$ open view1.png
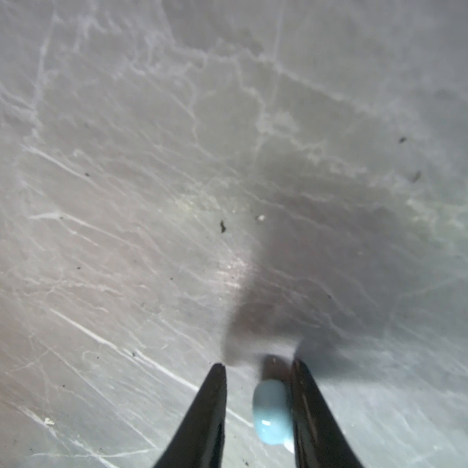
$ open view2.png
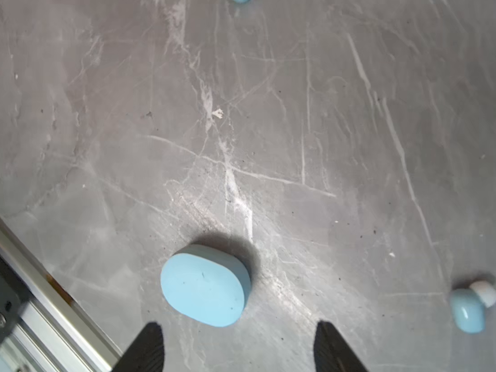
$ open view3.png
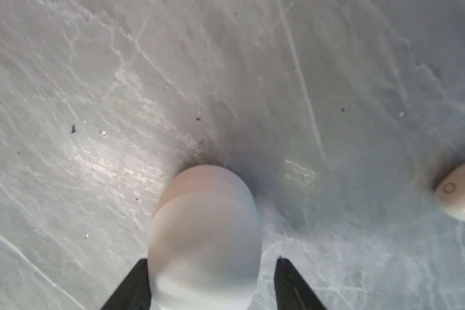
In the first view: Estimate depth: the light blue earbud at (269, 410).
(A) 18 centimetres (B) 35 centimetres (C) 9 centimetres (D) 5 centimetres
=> C
